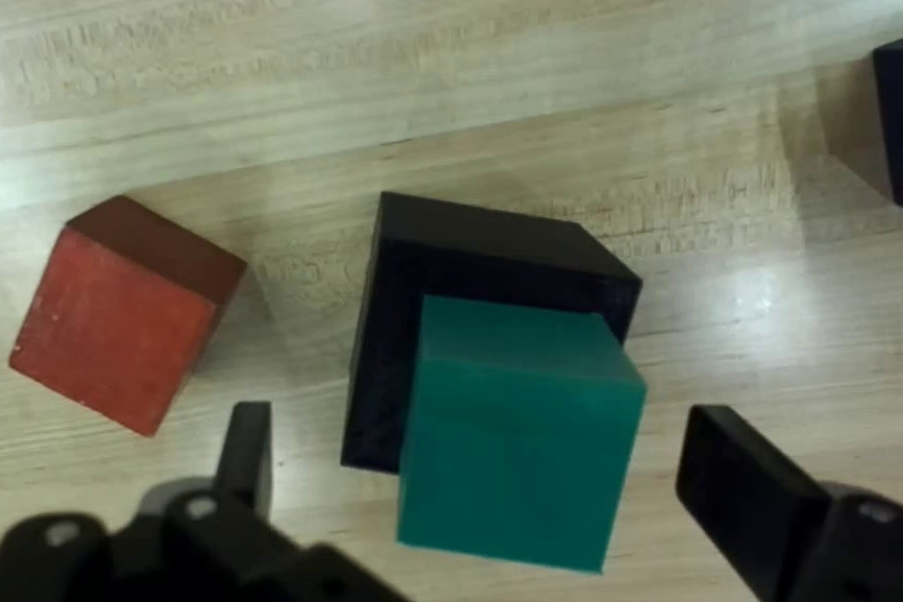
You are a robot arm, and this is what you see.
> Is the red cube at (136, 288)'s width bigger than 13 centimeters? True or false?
false
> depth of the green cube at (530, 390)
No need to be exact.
approx. 15 centimeters
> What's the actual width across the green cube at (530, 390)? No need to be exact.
approx. 4 centimeters
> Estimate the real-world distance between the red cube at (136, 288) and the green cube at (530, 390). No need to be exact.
approx. 12 centimeters
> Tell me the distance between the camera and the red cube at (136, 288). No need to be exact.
approx. 22 centimeters
